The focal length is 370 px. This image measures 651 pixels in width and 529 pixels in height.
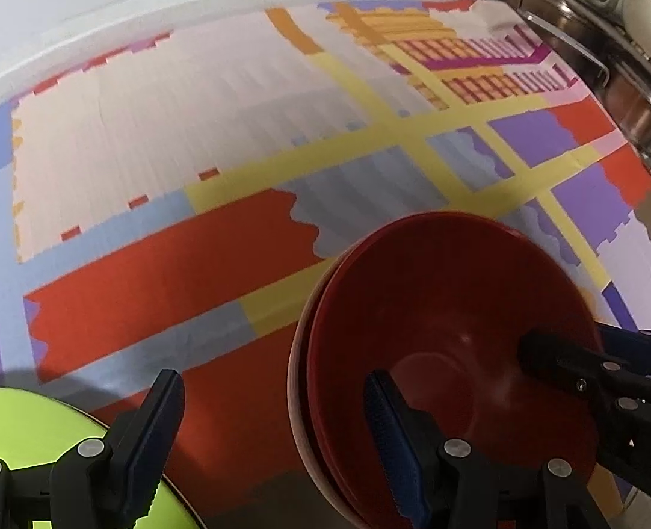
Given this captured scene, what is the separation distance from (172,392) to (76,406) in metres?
0.102

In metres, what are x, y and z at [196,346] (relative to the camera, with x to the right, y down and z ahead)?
(-0.064, 0.041, 0.175)

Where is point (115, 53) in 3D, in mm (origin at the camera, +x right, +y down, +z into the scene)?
(-194, -211, 275)

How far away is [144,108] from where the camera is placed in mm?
251

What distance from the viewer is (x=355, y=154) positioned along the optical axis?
0.254 metres

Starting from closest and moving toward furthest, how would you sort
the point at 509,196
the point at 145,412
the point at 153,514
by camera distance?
the point at 145,412 < the point at 153,514 < the point at 509,196

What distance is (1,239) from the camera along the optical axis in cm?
18.2

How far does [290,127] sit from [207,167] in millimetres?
70

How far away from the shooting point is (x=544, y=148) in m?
0.307

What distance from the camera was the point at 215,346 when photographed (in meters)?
0.176

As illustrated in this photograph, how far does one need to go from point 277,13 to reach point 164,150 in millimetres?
231

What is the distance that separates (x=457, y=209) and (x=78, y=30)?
37.6cm

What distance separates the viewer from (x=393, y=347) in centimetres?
15.1

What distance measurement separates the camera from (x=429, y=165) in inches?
10.26

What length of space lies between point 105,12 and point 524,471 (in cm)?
43.2

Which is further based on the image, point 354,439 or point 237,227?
point 237,227

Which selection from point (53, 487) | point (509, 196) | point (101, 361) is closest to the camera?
point (53, 487)

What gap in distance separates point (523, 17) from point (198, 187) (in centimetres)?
51.0

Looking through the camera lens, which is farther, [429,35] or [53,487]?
[429,35]

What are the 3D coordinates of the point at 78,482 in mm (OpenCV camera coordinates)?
(-48, 44, 52)

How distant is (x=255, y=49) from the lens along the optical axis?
1.007 ft

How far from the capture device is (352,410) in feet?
0.424
